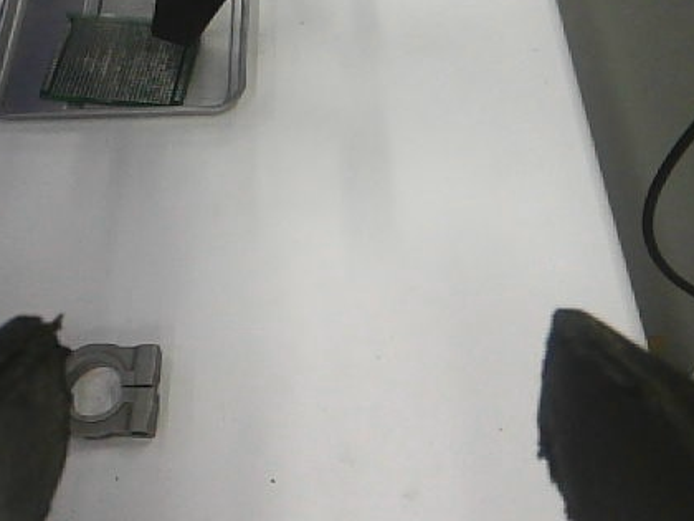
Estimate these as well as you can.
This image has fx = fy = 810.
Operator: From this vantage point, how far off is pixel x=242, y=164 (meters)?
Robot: 0.420 meters
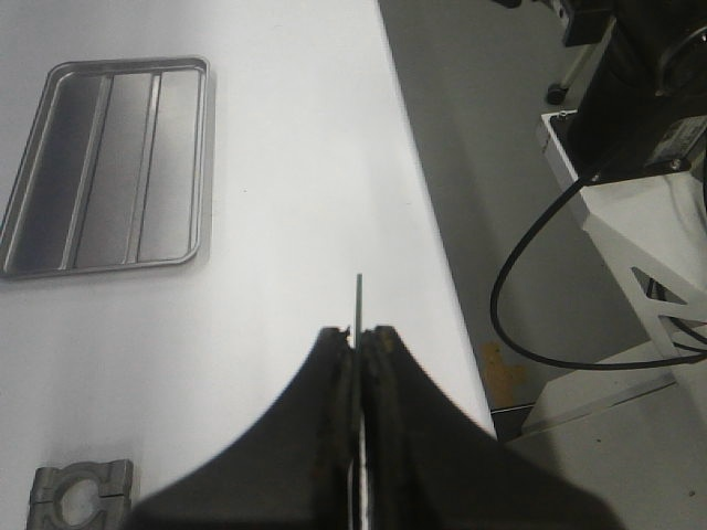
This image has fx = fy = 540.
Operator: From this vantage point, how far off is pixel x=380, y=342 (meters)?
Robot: 0.114 meters
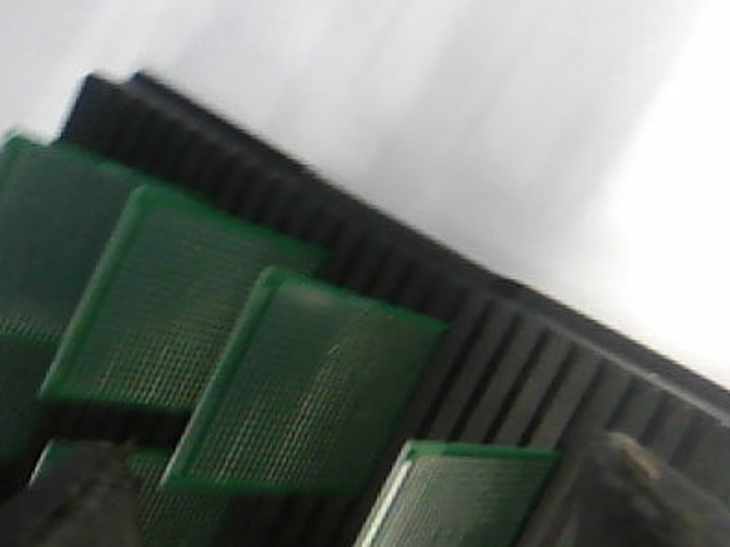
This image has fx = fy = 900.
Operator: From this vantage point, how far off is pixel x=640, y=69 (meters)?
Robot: 0.304 meters
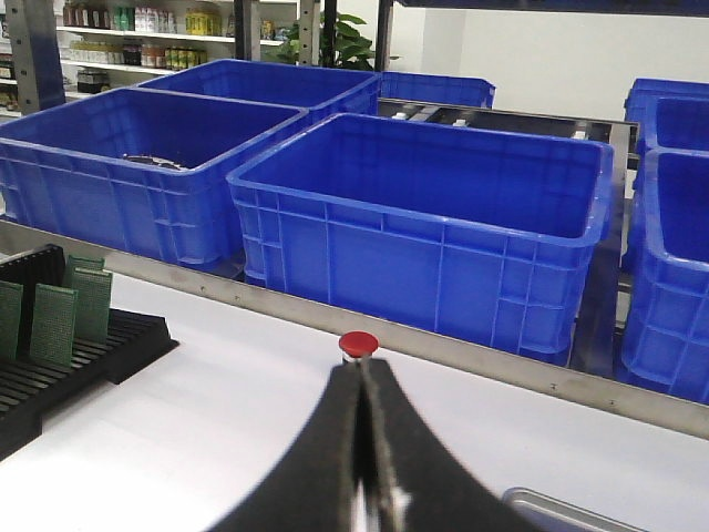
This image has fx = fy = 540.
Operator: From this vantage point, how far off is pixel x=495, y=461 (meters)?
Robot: 0.491 meters
